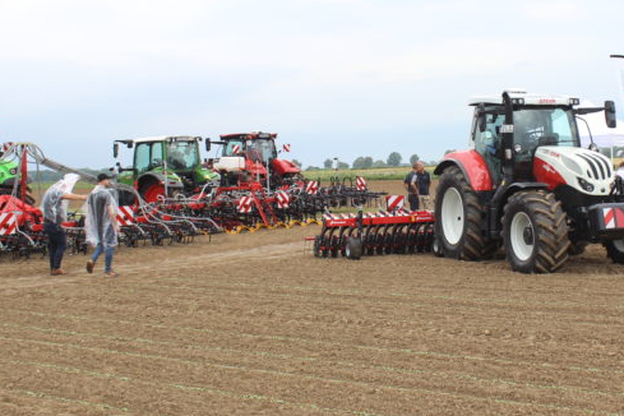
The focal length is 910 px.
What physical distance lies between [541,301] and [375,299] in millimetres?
1530

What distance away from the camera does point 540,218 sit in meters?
9.16

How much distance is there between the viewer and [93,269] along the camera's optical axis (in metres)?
11.8

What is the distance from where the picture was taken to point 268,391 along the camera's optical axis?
5340mm

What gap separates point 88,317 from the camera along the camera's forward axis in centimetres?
822

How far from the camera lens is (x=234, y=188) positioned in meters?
18.6

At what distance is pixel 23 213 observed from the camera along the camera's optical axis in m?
13.2

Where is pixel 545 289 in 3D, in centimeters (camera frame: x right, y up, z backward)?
(219, -77, -837)

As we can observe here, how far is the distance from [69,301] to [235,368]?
375cm

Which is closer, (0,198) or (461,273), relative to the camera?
(461,273)

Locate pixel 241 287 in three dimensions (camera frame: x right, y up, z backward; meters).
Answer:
(-0.70, -0.81, -9.55)

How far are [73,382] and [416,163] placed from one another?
1082 cm

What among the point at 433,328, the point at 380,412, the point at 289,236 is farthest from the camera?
the point at 289,236

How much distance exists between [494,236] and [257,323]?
4017mm

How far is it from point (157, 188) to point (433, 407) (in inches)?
629

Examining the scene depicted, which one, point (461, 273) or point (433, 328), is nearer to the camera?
point (433, 328)

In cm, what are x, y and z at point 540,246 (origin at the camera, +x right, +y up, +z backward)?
(234, -41, -916)

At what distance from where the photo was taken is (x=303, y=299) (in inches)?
338

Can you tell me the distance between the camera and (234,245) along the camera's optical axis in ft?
47.7

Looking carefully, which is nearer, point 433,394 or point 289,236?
point 433,394

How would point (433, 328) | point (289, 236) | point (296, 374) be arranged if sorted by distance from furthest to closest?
point (289, 236), point (433, 328), point (296, 374)

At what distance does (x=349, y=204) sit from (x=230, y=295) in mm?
14283

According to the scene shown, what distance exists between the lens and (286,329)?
7.12m
